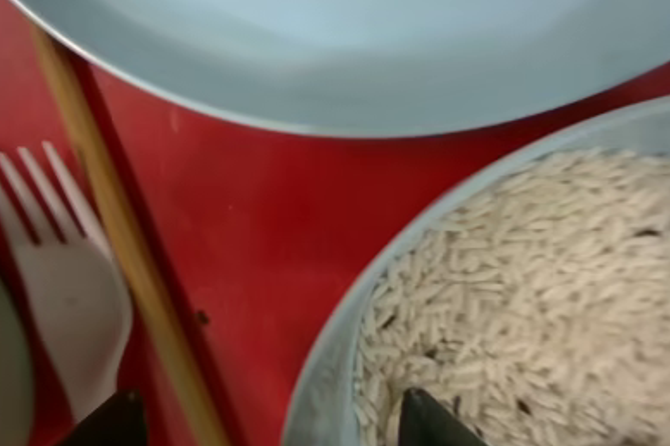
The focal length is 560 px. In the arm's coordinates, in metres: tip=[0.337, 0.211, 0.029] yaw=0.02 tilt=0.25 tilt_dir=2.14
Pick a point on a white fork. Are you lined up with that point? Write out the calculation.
White fork: pixel (80, 303)
Spot straight below the gripper: (293, 324)
Gap right in the picture ≈ -0.051 m
Gap up in the picture ≈ 0.003 m
Picture right, in the arm's axes = (cos(yaw), sin(yaw)) = (cos(0.02), sin(0.02)) = (1.000, 0.020)
Picture up, in the arm's axes = (-sin(yaw), cos(yaw)) = (-0.020, 1.000)
Move = gap right × picture right + gap up × picture up = -0.051 × (1.000, 0.020) + 0.003 × (-0.020, 1.000) = (-0.051, 0.002) m
New position = tip + move = (0.337, 0.211) + (-0.051, 0.002) = (0.286, 0.213) m
Distance to move = √((-0.051)² + 0.002²) = 0.051 m
Lined up (within 0.02 m)? 0.051 ≥ 0.02, so no
